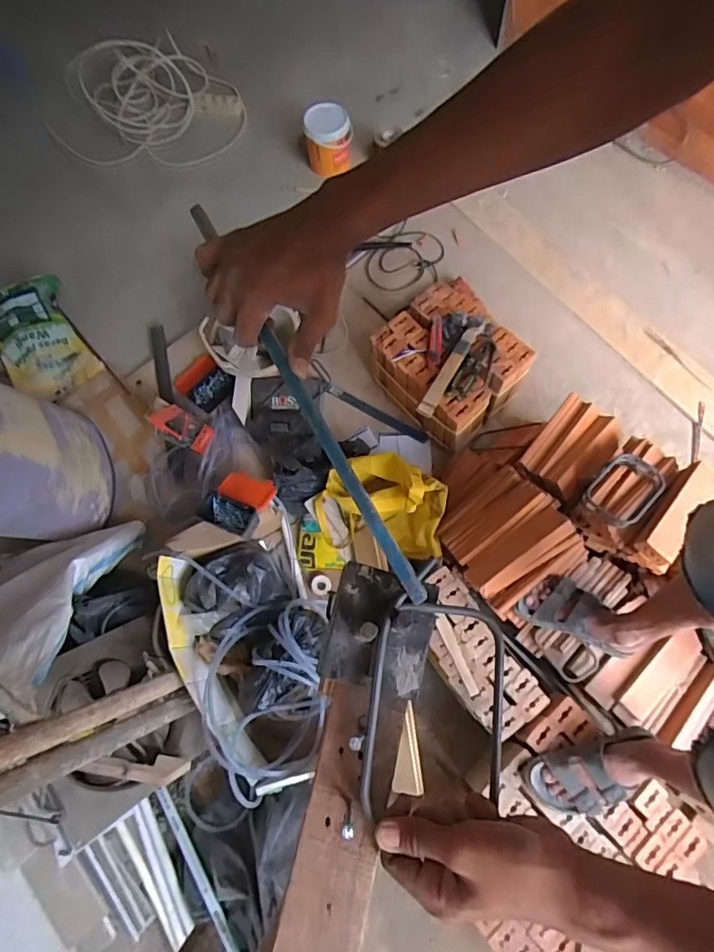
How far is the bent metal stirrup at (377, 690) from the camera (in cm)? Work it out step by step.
Opposite edges: (382, 625), (372, 821)
Actual size ≈ 14.7 cm
Size in pixels = √((382 − 372)² + (821 − 625)²) = 196 px
Focal length ≈ 510 px
Depth = focal length × actual size ÷ size in pixels = 510 × 14.7 ÷ 196 = 38.2 cm
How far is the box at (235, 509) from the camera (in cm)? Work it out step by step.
Opposite edges: (252, 477), (223, 530)
Actual size ≈ 15.1 cm
Size in pixels = √((252 − 223)² + (530 − 477)²) = 60 px
Depth = focal length × actual size ÷ size in pixels = 510 × 15.1 ÷ 60 = 128.3 cm
